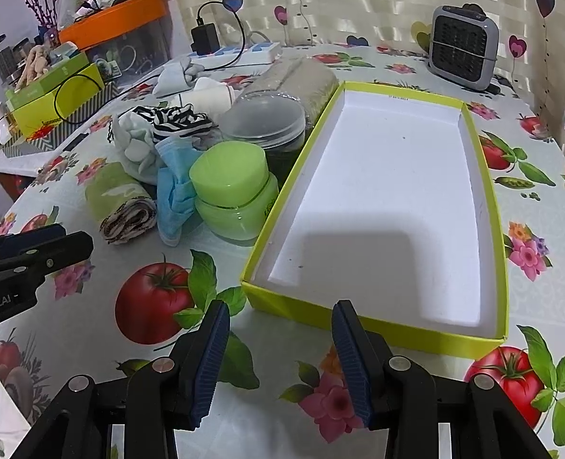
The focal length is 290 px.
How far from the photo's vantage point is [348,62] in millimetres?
462

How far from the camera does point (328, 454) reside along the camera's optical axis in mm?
118

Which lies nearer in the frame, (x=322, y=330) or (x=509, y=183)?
(x=322, y=330)

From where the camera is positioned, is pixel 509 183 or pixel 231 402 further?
pixel 509 183

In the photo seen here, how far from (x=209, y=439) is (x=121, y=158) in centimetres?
25.5

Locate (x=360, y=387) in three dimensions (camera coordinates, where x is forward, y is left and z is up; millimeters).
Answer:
(74, -23, -46)

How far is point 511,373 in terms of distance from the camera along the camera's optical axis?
123 millimetres

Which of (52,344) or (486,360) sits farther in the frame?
(52,344)

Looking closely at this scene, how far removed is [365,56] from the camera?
48.3 cm

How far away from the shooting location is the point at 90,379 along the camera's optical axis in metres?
0.064

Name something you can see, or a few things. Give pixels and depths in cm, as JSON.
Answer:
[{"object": "shallow yellow-green box", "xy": [395, 206], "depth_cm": 22.1}, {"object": "towel", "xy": [120, 206], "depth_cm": 21.1}]

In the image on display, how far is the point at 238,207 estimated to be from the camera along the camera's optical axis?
0.183 metres

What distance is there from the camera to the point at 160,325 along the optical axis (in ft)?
0.588

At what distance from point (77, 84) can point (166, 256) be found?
549mm

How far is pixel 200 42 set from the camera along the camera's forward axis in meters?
0.505

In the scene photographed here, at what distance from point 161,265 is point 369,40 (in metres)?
0.590

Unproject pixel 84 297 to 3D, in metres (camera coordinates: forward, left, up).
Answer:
(0.199, 0.165, -0.056)

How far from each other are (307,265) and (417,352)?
91 mm
